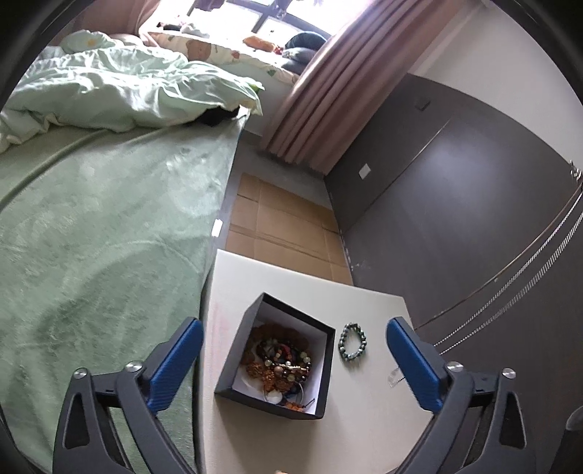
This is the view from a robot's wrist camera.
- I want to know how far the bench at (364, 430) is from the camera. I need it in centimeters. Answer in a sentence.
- It's about 24.0 centimetres away.
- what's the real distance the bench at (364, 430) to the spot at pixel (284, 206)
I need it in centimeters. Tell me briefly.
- About 116.5 centimetres apart.
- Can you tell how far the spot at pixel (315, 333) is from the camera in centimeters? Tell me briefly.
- Depth: 26.8 centimetres.
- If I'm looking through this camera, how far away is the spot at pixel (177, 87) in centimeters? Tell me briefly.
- Approximately 43.9 centimetres.
